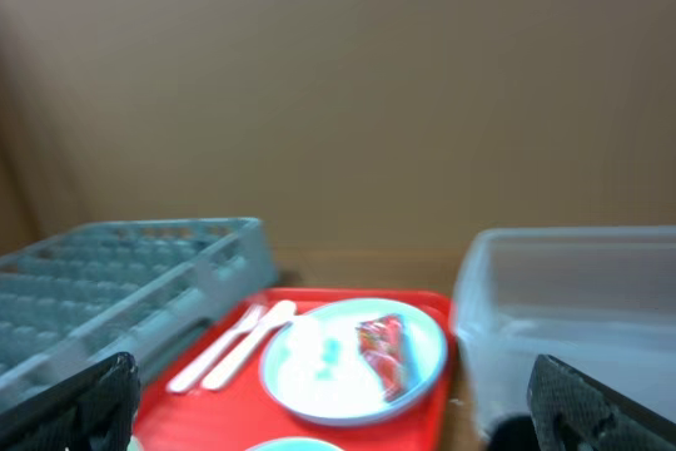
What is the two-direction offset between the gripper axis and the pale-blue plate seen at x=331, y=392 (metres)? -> Correction is 0.004m left and 0.233m down.
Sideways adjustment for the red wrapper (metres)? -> Probably 0.049m right.
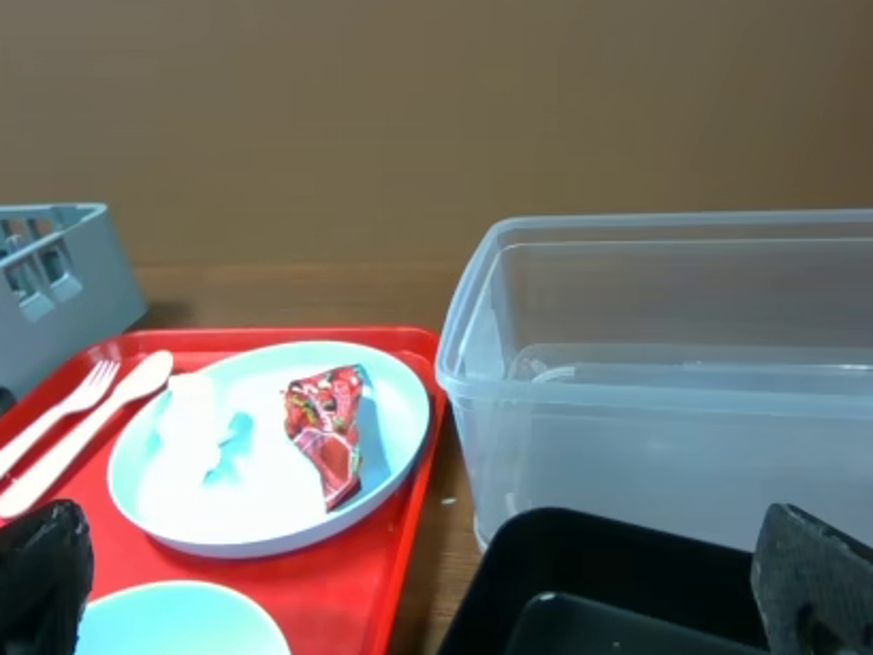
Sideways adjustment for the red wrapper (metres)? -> Probably 0.065m left.
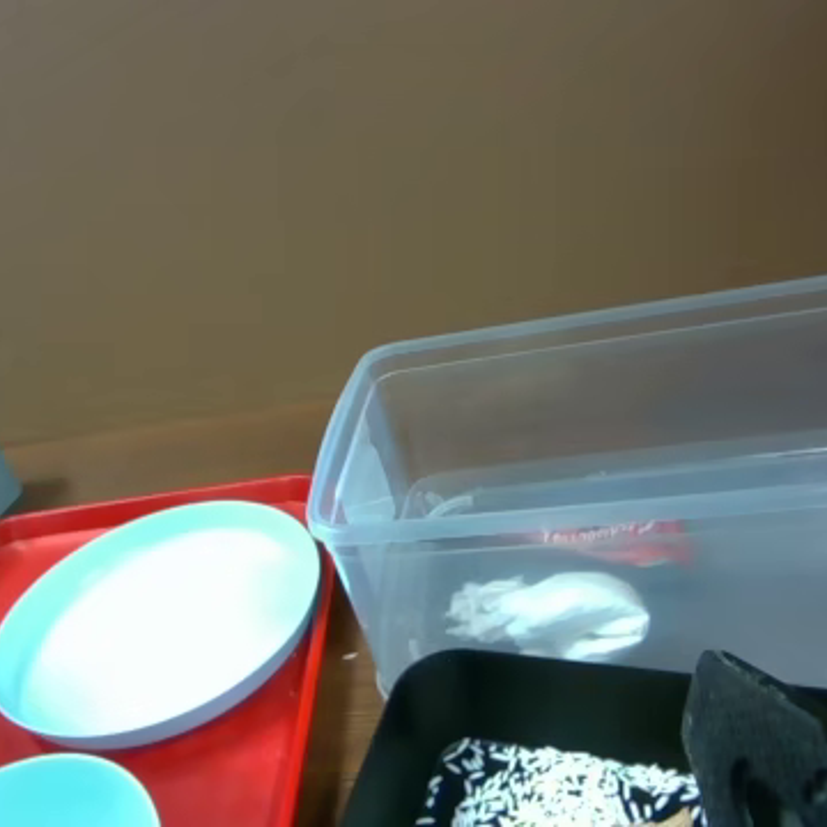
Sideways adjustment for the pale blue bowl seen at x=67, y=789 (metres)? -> Probably 0.099m left.
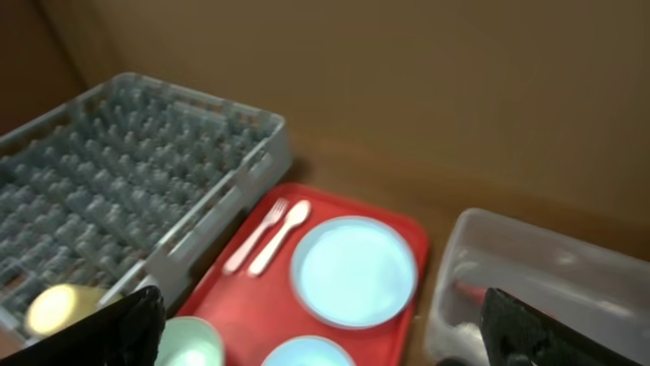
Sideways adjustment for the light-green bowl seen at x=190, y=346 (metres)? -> Probably 0.177m left.
